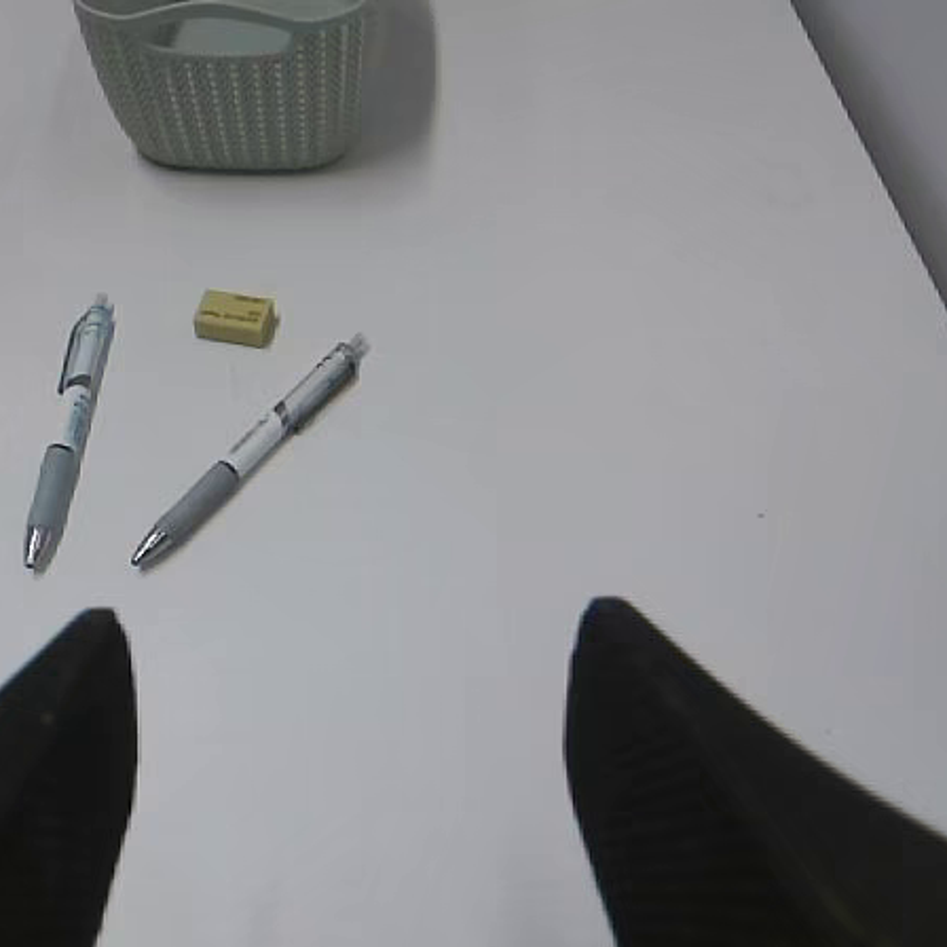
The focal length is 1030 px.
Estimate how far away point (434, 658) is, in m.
0.37
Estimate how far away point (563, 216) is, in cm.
51.6
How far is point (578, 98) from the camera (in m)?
0.58
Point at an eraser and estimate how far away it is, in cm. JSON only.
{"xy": [237, 318], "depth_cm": 46.2}
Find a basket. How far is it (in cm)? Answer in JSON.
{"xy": [218, 85], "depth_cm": 49.1}
